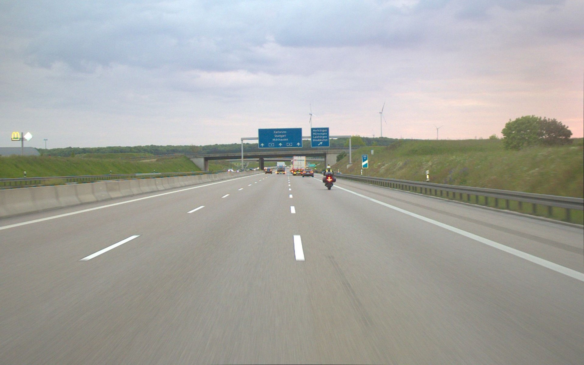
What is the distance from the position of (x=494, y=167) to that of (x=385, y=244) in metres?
44.4

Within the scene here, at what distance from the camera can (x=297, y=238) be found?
2222 cm

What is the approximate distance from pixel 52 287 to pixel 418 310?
4.84 m

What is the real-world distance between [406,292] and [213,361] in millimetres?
5085

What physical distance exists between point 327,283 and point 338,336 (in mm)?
4301

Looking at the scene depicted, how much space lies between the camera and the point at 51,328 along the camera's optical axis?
32.4 feet

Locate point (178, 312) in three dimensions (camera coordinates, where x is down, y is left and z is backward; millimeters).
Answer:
(1398, 1175, -10970)

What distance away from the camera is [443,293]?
41.7 feet

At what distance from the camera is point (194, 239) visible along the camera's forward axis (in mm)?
21863

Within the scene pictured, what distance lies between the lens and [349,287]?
13339mm

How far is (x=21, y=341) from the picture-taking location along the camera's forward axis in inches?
360

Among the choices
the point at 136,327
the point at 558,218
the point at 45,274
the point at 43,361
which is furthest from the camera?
the point at 558,218

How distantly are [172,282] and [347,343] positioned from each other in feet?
17.0

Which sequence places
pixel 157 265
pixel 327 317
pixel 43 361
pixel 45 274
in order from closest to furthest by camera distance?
pixel 43 361 → pixel 327 317 → pixel 45 274 → pixel 157 265

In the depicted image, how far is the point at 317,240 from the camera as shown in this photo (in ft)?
71.5

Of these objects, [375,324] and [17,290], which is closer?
[375,324]

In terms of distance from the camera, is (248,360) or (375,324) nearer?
(248,360)

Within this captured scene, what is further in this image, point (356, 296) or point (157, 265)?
point (157, 265)

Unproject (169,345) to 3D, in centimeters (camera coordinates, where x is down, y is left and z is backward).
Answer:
(142, 103, -890)

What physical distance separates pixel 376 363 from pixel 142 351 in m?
1.98

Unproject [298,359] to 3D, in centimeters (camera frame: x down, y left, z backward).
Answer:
(143, -7, -830)

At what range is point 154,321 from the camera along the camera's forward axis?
1030cm

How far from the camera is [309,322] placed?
33.7ft
